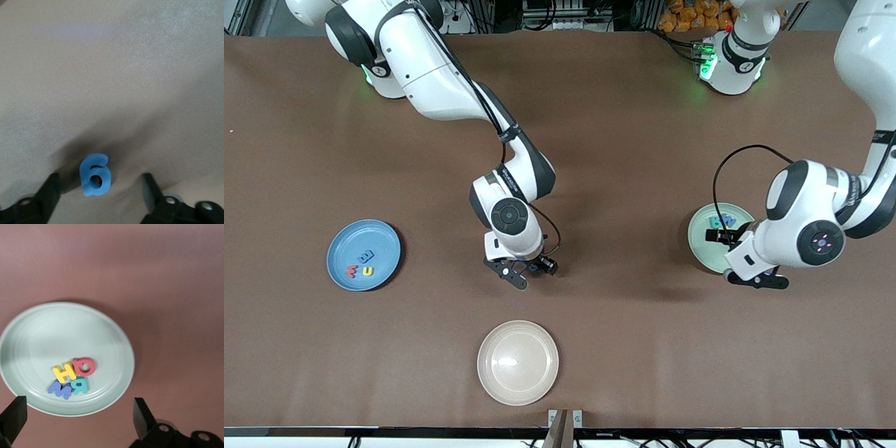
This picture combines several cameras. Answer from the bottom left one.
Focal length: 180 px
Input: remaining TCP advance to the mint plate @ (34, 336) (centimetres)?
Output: 11.4 cm
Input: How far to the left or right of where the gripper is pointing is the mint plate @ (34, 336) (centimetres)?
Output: Left by 7.6 cm
